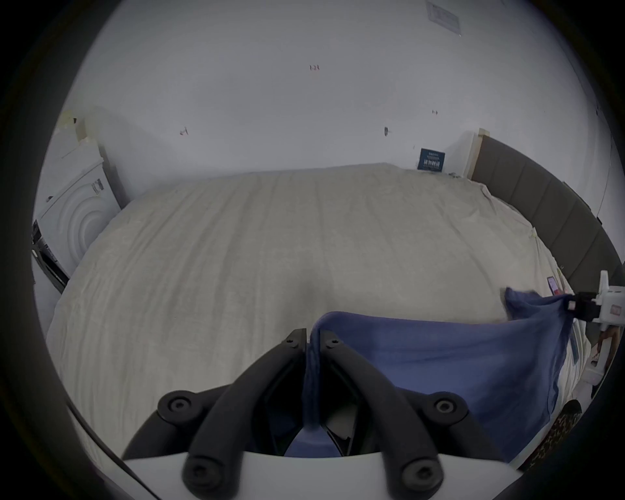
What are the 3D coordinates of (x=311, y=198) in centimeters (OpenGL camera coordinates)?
(-0.5, 15.8, -54.6)

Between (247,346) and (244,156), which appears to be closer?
(247,346)

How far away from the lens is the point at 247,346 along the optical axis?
0.241 metres

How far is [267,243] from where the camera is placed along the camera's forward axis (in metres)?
0.398

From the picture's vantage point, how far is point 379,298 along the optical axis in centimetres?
29.7

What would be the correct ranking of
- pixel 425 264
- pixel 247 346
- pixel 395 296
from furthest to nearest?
pixel 425 264 > pixel 395 296 > pixel 247 346

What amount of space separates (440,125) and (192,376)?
50.85 inches

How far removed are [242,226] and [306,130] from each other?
56.5 cm

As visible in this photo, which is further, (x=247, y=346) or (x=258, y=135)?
(x=258, y=135)

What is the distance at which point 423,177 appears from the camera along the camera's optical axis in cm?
70.8

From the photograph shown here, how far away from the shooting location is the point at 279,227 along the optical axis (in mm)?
443

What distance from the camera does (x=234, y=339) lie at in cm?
24.7

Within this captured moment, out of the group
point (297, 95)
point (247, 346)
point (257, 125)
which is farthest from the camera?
point (257, 125)

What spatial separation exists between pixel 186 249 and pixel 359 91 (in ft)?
2.916

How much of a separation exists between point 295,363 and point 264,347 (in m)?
0.198

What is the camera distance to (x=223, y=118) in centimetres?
63.0

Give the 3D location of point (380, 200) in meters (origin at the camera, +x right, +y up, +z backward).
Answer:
(0.210, 0.156, -0.536)

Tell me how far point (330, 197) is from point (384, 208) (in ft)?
0.542

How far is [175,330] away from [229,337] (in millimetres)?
111

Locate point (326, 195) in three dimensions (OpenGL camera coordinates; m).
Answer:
(0.044, 0.173, -0.562)

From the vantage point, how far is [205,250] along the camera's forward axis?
0.387 m

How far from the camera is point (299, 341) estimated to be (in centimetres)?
9.2

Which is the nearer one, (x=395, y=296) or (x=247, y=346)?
(x=247, y=346)
